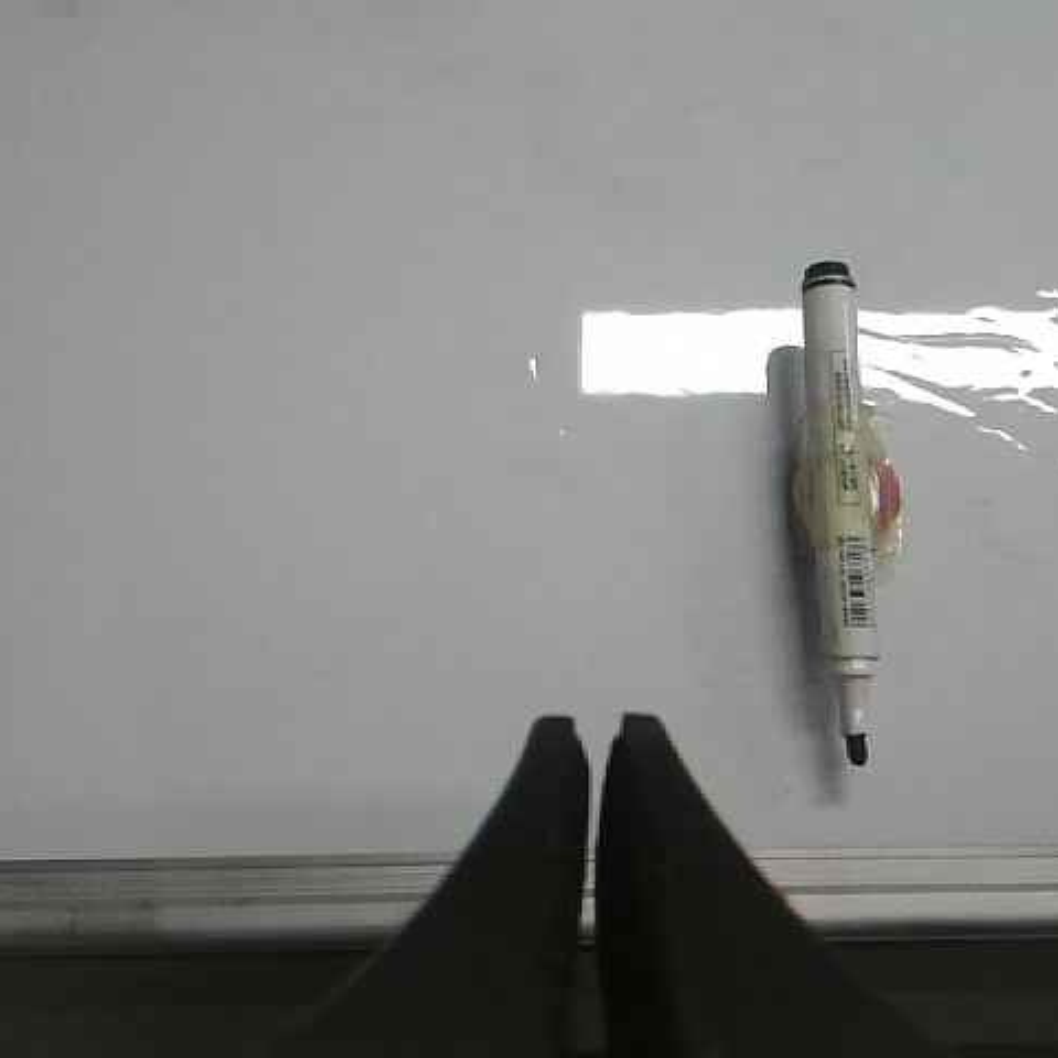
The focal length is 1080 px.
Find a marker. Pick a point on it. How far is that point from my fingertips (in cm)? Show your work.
Where the fingertips would meet: at (592, 793), depth ~ 11.6 cm
Marker: at (838, 468), depth ~ 29.7 cm
Ahead = object depth - fingertip depth = 29.7 - 11.6 = 18.1 cm
Right of the fingertips ~ 6.7 cm
Down from the fingertips ~ -3.8 cm
Straight-line distance = sqrt(ahead**2 + right**2 + down**2) = sqrt(18.1**2 + 6.7**2 + (-3.8)**2) = 19.7 cm
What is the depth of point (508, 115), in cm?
35.3
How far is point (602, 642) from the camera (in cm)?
29.6
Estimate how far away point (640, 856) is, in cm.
8.5
